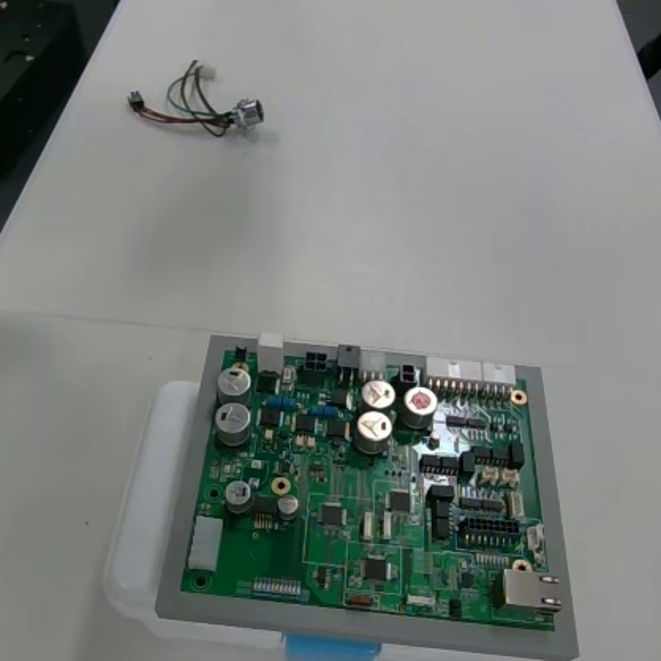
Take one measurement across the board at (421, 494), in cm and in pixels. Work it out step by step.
True size ≈ 17.3 cm
Endpoints: (202, 467), (542, 509)
Size in pixels = √((542 − 202)² + (509 − 467)²) = 343 px
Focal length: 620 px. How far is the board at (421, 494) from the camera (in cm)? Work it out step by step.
Distance from the camera = focal length × true size ÷ size in pixels = 620 × 17.3 ÷ 343 = 31.3 cm
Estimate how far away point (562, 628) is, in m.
0.284
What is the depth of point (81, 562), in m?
0.435
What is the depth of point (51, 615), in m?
0.415
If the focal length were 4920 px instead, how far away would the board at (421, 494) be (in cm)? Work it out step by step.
Distance from the camera = focal length × true size ÷ size in pixels = 4920 × 17.3 ÷ 343 = 248.2 cm
